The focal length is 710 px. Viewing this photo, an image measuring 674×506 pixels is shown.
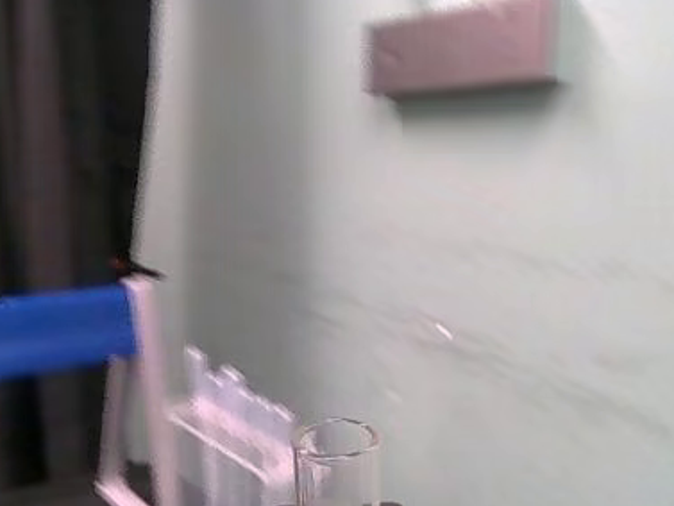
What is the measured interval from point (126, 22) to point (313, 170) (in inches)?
15.68

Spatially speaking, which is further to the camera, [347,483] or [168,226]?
[168,226]

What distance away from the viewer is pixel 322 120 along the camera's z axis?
1173mm

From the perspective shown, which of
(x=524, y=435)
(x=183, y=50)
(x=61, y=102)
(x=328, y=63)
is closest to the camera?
(x=524, y=435)

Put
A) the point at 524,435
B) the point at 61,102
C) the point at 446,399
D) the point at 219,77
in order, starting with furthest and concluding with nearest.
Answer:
the point at 219,77, the point at 61,102, the point at 446,399, the point at 524,435

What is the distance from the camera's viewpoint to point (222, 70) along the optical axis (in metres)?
1.408

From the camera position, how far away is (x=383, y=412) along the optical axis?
3.431 feet

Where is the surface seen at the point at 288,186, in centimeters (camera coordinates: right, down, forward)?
(-8.8, -11.8, 126.8)

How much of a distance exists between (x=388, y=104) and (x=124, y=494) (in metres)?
0.658

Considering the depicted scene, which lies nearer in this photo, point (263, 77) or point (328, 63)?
point (328, 63)

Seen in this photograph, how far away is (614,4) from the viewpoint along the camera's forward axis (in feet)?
2.425

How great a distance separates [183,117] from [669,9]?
85.4 centimetres

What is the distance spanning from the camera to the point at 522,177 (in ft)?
2.741

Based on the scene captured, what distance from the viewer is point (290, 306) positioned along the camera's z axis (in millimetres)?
1265

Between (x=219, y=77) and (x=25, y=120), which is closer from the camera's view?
(x=25, y=120)

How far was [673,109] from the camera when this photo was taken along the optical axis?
689mm

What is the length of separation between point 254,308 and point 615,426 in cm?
78.3

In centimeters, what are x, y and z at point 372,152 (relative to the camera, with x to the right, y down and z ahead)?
(5.2, -14.9, 106.5)

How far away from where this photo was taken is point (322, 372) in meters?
1.177

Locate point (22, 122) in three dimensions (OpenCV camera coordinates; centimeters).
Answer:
(-49.9, -20.7, 109.2)

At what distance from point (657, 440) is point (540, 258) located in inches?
8.93

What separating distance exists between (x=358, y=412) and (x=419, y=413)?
142mm

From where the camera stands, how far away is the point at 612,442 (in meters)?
0.739
